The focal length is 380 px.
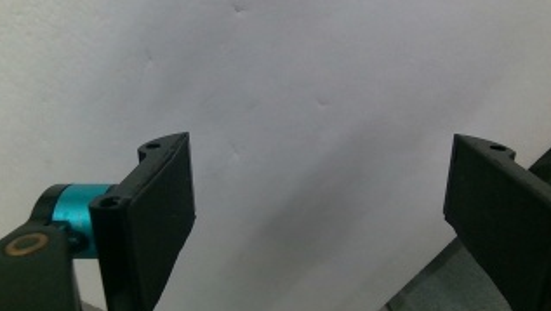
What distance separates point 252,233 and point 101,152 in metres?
0.07

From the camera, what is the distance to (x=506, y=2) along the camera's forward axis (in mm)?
121

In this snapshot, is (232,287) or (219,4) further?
(232,287)

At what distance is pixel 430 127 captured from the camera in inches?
5.37

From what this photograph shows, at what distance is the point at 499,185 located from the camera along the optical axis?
81 mm

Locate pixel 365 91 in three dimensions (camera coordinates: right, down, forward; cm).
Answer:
(3.2, -2.3, 13.4)

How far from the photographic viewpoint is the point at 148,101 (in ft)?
0.46

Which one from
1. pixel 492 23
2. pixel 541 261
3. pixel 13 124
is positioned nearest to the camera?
pixel 541 261

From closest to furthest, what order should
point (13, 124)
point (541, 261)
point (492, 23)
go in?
1. point (541, 261)
2. point (492, 23)
3. point (13, 124)

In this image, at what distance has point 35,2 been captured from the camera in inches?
5.20

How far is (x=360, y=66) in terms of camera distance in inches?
5.17

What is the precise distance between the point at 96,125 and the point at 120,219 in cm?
9.1

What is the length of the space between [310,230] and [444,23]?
3.60 inches

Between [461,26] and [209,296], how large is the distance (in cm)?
14.6

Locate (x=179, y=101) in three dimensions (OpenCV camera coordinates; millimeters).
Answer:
(-35, -20, 140)

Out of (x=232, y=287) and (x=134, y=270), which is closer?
(x=134, y=270)

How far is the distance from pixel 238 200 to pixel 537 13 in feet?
0.41

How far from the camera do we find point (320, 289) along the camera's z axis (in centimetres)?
16.4

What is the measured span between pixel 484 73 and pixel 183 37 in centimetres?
10.7

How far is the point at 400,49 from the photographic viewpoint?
0.421 feet

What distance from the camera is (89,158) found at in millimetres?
150

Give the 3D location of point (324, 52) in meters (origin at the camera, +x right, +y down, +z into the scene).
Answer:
(0.017, -0.036, 0.131)
